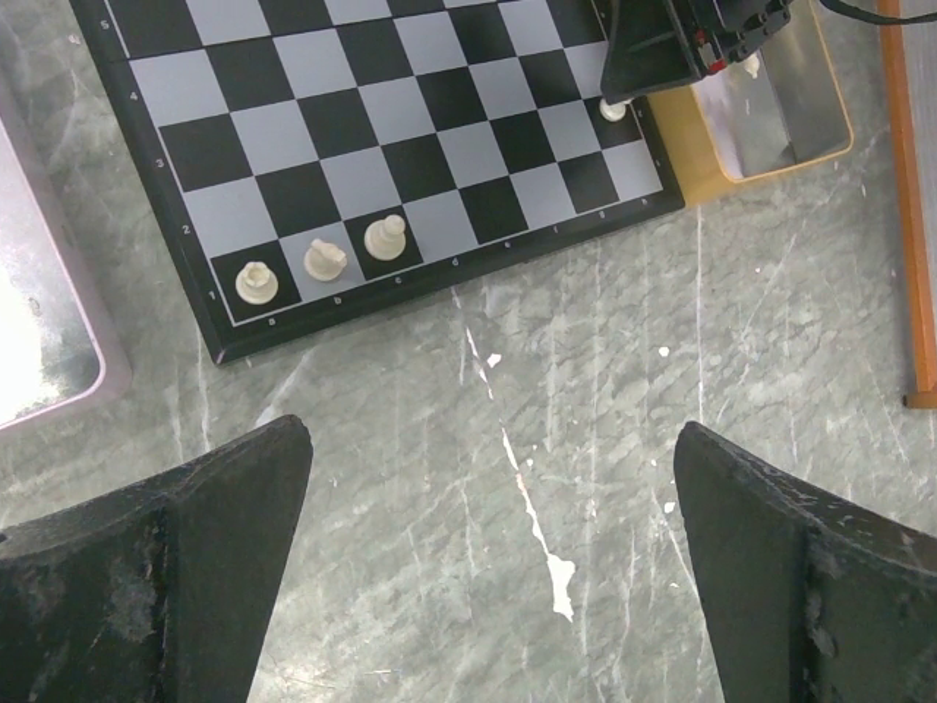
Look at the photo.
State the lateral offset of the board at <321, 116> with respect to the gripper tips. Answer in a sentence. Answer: The off-center distance of the board at <321, 116> from the gripper centerline is 3.6 in left.
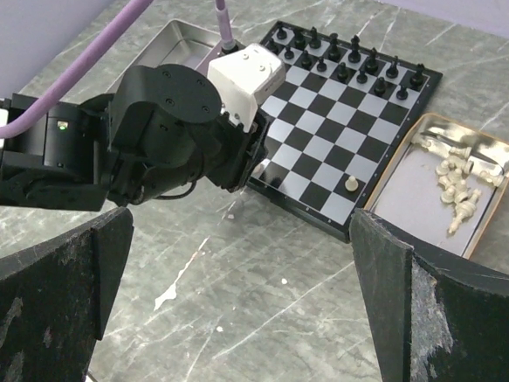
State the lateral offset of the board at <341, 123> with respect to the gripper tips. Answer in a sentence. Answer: The off-center distance of the board at <341, 123> from the gripper centerline is 5.0 in right.
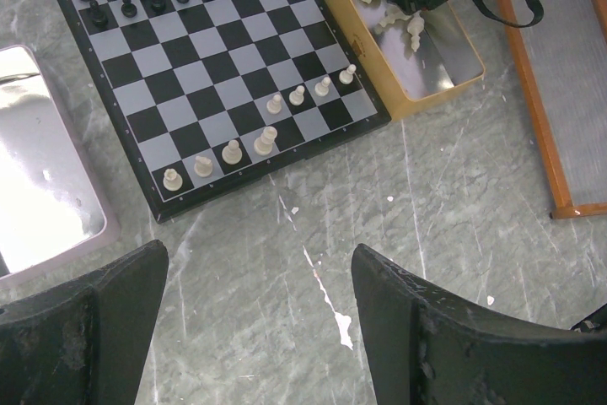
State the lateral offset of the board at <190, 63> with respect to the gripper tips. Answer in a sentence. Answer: The off-center distance of the board at <190, 63> from the gripper centerline is 3.3 in left.
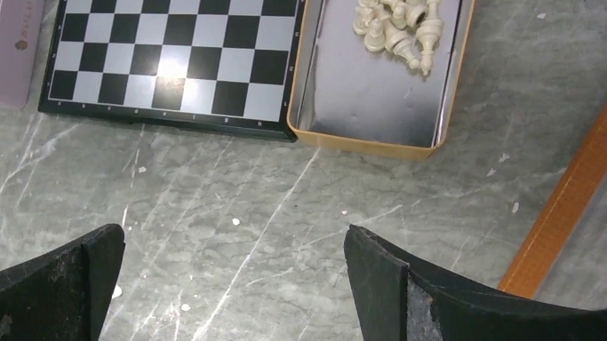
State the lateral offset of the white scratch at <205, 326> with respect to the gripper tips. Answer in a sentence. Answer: The off-center distance of the white scratch at <205, 326> from the gripper centerline is 1.3 in left.
